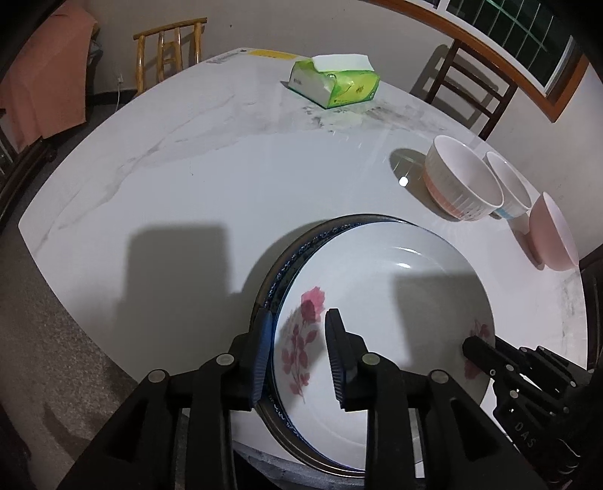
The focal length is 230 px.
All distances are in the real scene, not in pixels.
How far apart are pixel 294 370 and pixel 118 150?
335 millimetres

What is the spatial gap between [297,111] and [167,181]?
209 mm

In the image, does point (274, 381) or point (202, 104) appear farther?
point (202, 104)

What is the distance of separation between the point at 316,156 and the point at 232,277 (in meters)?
0.166

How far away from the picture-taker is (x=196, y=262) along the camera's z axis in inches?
6.82

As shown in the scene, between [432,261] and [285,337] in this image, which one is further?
[432,261]

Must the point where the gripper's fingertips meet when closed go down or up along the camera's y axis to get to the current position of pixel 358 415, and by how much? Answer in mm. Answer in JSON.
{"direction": "down", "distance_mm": 68}

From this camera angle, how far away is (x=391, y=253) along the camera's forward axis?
17.1 cm

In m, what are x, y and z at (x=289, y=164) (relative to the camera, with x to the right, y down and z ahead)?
(-0.012, -0.099, 0.236)

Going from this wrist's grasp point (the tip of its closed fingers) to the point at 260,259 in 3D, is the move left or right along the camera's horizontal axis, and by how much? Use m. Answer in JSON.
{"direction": "left", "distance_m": 0.032}

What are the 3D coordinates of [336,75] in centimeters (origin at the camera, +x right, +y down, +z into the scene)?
(5.5, -27.3, 27.0)

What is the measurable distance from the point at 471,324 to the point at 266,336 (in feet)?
0.540

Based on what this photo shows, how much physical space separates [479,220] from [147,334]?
406 millimetres

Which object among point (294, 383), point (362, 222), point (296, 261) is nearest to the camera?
point (294, 383)

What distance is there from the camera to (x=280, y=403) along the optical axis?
10.0 cm

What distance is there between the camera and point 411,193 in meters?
0.248

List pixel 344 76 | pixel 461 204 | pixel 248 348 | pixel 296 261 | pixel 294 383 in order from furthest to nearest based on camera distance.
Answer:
pixel 344 76
pixel 461 204
pixel 296 261
pixel 294 383
pixel 248 348

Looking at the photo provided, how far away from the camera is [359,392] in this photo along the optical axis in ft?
0.220

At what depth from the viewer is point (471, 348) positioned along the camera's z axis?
0.131m

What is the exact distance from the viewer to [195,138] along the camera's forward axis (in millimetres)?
239

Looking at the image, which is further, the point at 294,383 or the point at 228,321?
the point at 228,321

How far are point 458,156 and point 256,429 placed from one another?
14.67 inches

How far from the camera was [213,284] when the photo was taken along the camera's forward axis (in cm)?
16.8

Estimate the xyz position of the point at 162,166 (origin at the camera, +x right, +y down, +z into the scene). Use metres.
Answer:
(-0.155, -0.101, 0.214)

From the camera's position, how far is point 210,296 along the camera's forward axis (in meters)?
0.164

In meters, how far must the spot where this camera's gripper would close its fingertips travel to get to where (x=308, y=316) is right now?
0.010

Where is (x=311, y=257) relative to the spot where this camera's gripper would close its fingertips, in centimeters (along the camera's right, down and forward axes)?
(0.7, -3.4, 0.9)
